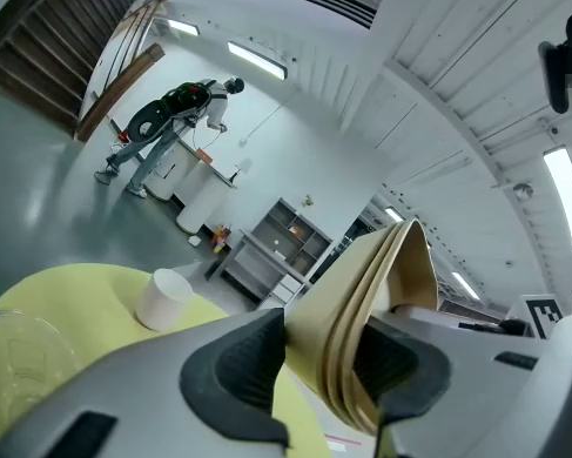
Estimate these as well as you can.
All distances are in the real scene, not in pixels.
The spot at pixel (387, 93) is how far from the spot at pixel (226, 265)? Answer in a sentence.

distance from the spot at pixel (226, 265) to the spot at pixel (387, 93) is roughly 2.68 m

The spot at pixel (462, 243) is how far from the spot at pixel (282, 100)? Answer in a sentence.

distance from the spot at pixel (282, 100) to the spot at pixel (462, 243) is roughly 3.98 m

The spot at pixel (466, 246) is how far from the spot at pixel (369, 83)? Answer in a sentence.

distance from the spot at pixel (369, 83) to the spot at pixel (466, 246) is roughly 3.18 m

I'm trying to figure out how much farther back the spot at pixel (462, 243) is than the spot at pixel (387, 93). Any idea? Answer in a sentence.

Behind the spot at pixel (387, 93), at a greater camera distance, sits the spot at pixel (462, 243), by 0.90 m.

